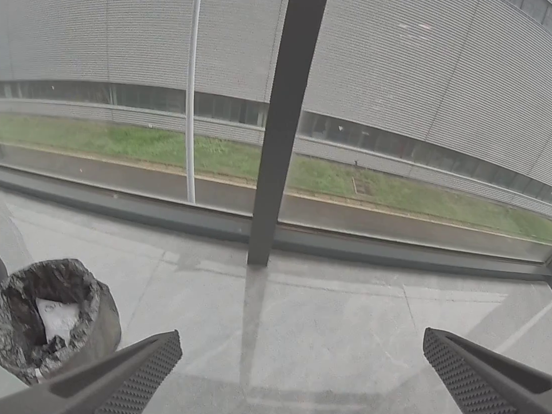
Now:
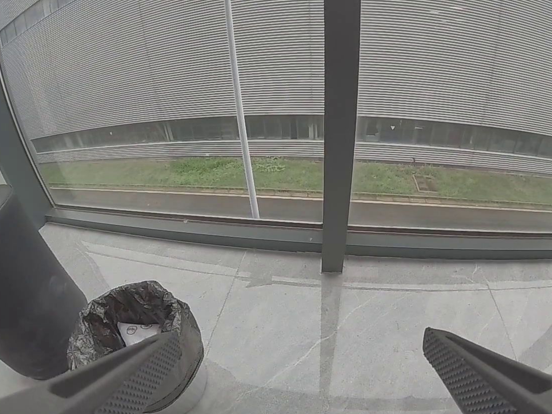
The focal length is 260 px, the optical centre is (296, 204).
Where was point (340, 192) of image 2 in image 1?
[273, 187]
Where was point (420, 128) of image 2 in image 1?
[366, 136]
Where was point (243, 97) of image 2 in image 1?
[197, 72]
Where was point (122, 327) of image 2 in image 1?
[40, 303]
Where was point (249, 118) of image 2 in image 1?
[199, 94]
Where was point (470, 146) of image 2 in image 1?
[411, 161]
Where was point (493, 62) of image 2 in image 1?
[448, 86]
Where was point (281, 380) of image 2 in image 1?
[198, 367]
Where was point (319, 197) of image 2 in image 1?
[254, 188]
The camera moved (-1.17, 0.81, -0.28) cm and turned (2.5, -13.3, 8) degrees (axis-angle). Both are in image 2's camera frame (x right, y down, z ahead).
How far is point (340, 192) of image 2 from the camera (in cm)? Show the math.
In image 1: (273, 187)
Lens distortion: small
With the camera's turn undone = (273, 187) rotated by (-2.5, 13.3, -8) degrees = (332, 197)
Disparity in x = 332 - 340 = -8 px, too small to triangulate
Depth by eye: about 61.2 cm
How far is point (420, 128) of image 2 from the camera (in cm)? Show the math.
In image 1: (366, 136)
Lens distortion: too large to triangulate
Depth by eye: about 66.0 cm
